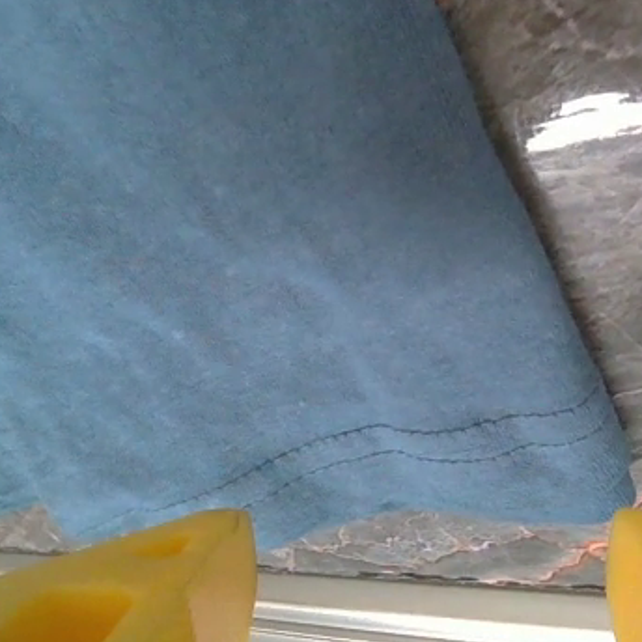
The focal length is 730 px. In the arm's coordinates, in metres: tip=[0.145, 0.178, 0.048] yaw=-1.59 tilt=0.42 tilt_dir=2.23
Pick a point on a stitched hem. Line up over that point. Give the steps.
Stitched hem: pixel (383, 450)
Where the gripper would land: (487, 386)
Error right in the picture ≈ -0.018 m
Error up in the picture ≈ -0.022 m
Picture right, in the arm's axes = (cos(yaw), sin(yaw)) = (cos(-1.59), sin(-1.59)) = (-0.019, -1.000)
Picture up, in the arm's axes = (-sin(yaw), cos(yaw)) = (1.000, -0.019)
Move = error right × picture right + error up × picture up = -0.018 × (-0.019, -1.000) + (-0.022) × (1.000, -0.019) = (-0.022, 0.018) m
New position = tip + move = (0.145, 0.178) + (-0.022, 0.018) = (0.123, 0.196) m
Distance to move = √((-0.022)² + 0.018²) = 0.028 m
Lined up before moving (within 0.02 m)? 0.028 ≥ 0.02, so no
